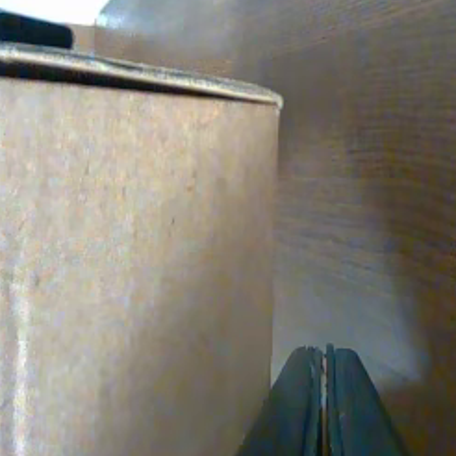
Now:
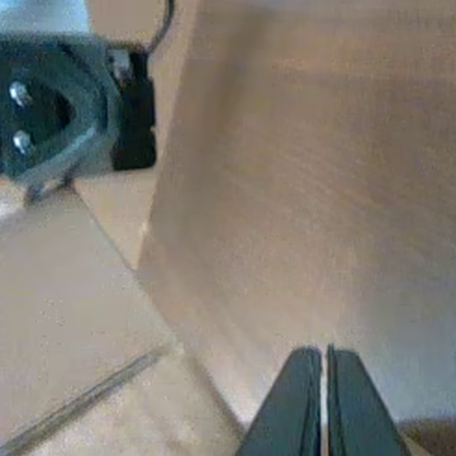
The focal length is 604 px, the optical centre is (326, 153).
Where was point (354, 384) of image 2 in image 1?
on the gripper
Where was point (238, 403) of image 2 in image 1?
hidden
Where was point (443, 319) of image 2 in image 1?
[307, 303]
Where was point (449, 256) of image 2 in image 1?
[301, 234]
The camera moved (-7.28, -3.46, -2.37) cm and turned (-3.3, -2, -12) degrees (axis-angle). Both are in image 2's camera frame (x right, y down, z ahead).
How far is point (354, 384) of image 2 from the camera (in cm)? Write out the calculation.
Match in image 1: it moves with the camera, so can't triangulate
Depth: about 7.8 cm
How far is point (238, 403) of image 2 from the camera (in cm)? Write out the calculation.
Match in image 1: hidden, so can't triangulate
Depth: about 51.6 cm
